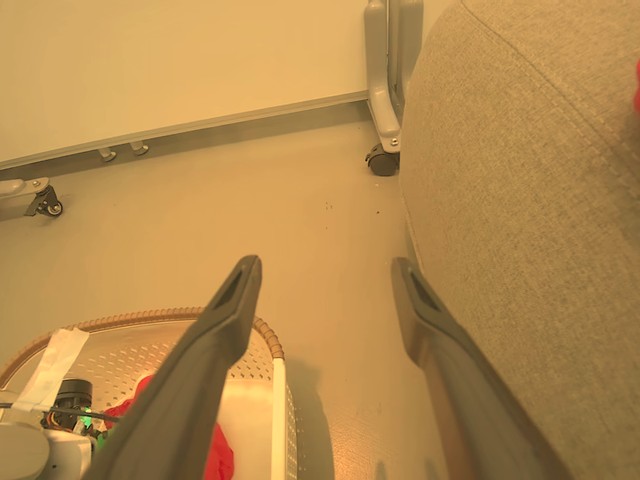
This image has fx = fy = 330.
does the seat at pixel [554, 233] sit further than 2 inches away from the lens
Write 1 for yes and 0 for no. 1
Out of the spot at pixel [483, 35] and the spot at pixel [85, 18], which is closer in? The spot at pixel [483, 35] is nearer.
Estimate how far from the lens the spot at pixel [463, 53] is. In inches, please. Approximately 9.4 inches.
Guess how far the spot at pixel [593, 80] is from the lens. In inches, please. Roughly 5.9 inches from the viewpoint.
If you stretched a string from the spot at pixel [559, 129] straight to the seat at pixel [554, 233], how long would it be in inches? Estimated: 2.0 inches.
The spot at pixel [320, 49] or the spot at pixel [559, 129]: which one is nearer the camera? Should be the spot at pixel [559, 129].
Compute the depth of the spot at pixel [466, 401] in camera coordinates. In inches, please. It's about 2.5 inches away.
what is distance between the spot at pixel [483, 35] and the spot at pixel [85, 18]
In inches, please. Somewhere around 26.2 inches.
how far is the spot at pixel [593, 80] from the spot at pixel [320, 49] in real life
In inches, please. About 22.3 inches, straight-line.
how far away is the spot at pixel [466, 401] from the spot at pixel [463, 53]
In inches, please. It comes to 10.1 inches.
